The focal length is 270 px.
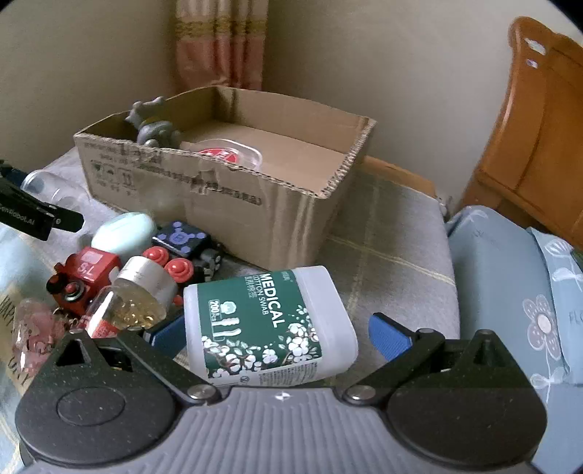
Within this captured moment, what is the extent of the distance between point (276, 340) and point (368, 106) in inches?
33.66

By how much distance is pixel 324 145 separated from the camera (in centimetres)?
35.9

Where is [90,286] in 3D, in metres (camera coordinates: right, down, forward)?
(-0.123, 0.023, 0.143)

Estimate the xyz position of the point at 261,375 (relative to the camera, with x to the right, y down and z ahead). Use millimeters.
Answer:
(-10, 58, 118)

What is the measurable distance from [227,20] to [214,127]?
1.260 ft

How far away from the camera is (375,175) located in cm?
35.0

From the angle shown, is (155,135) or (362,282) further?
(155,135)

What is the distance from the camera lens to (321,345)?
12.2cm

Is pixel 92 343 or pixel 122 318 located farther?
pixel 122 318

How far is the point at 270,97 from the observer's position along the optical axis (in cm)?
34.5

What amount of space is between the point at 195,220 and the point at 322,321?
0.390ft

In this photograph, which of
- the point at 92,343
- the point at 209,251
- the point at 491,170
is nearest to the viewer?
the point at 92,343

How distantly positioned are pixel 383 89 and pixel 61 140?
0.90 m

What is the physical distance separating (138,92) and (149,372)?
762 mm

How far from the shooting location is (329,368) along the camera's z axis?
124 millimetres

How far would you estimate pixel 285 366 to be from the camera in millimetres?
119

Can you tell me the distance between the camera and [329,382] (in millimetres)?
150

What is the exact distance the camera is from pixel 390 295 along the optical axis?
204 millimetres

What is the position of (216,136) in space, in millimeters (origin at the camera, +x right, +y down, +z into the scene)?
(-90, -157, 346)

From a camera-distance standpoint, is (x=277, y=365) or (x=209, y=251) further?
(x=209, y=251)

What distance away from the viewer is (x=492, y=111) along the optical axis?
1.813 ft

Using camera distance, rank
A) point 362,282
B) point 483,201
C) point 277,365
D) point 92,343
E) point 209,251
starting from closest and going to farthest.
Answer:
point 92,343, point 277,365, point 209,251, point 362,282, point 483,201

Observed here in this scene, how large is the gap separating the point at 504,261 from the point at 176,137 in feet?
1.99
